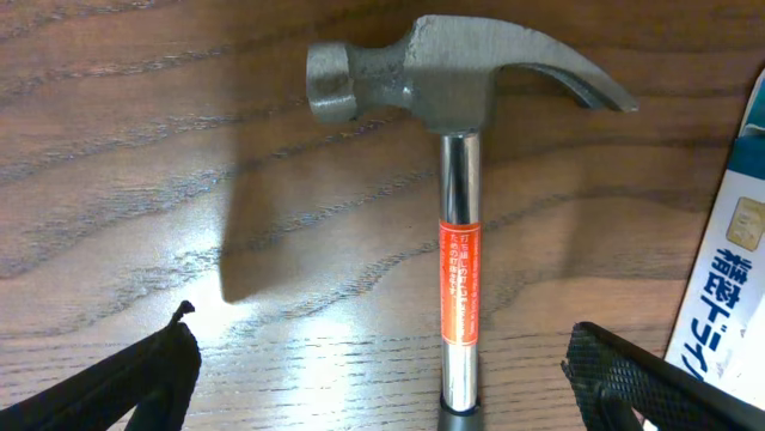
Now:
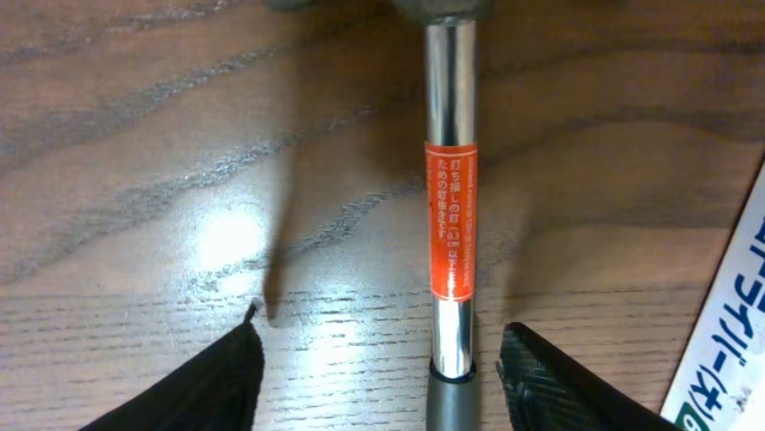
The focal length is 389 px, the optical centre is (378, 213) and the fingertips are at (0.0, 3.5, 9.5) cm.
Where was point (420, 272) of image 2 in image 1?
[431, 319]
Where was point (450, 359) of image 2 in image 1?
[458, 394]
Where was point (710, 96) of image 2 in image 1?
[662, 178]
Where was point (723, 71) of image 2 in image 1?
[671, 160]
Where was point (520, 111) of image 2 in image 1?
[513, 191]
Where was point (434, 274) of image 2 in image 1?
[445, 323]
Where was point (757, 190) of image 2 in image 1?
[703, 249]
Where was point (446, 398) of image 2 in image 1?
[454, 429]
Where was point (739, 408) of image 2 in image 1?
out of view
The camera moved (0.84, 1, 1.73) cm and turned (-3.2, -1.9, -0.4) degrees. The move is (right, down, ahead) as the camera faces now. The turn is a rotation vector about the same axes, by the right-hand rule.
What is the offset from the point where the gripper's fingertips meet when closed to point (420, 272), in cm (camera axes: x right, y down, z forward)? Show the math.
Match in image 1: (431, 319)
Lens distortion: small
Without the rotation = (431, 319) rotated by (3.2, 1.9, 0.4) degrees = (443, 297)
Shift in y = 297 − 272 = 25 px
Pixels from centre = 297 − 213 = 84 px
Depth = (focal length × move down − pixels from centre × move ahead) ÷ shift = (389 × 1 − 84 × 1.73) ÷ 25 = (389 − 145.32) ÷ 25 = 243.68 ÷ 25 = 9.7 cm
Right of the camera = (x − centre x) × depth ÷ focal length = (420 − 378) × 9.7 ÷ 389 = 1.0 cm
Down from the camera = (y − centre y) × depth ÷ focal length = (272 − 213) × 9.7 ÷ 389 = 1.5 cm
From the fingertips = (right, down, depth) − fingertips = (1.0, 1.5, 9.7) − (0.0, 3.5, 9.5) = (1.0, -2.0, 0.2) cm
If I closed now, would that point be between the fingertips? maybe
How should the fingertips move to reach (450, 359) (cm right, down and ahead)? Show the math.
Match in image 1: (458, 394)
Lens distortion: small
Without the rotation = (458, 394) rotated by (3.2, 1.9, 0.4) degrees = (468, 370)
Shift in x = 468 − 450 = 18 px
Pixels from centre = 468 − 378 = 90 px
Depth = (focal length × move right − pixels from centre × move ahead) ÷ shift = (389 × 0.84 − 90 × 1.73) ÷ 18 = (326.76 − 155.7) ÷ 18 = 171.06 ÷ 18 = 9.5 cm
Right of the camera = (x − centre x) × depth ÷ focal length = (450 − 378) × 9.5 ÷ 389 = 1.8 cm
Down from the camera = (y − centre y) × depth ÷ focal length = (359 − 213) × 9.5 ÷ 389 = 3.6 cm
From the fingertips = (right, down, depth) − fingertips = (1.8, 3.6, 9.5) − (0.0, 3.5, 9.5) = (1.8, 0.1, 0.0) cm
If I closed now, would that point be between the fingertips? yes
